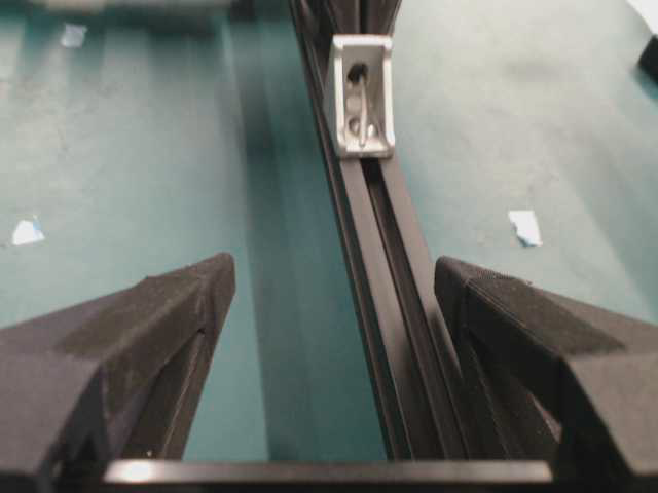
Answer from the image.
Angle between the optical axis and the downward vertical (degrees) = 43
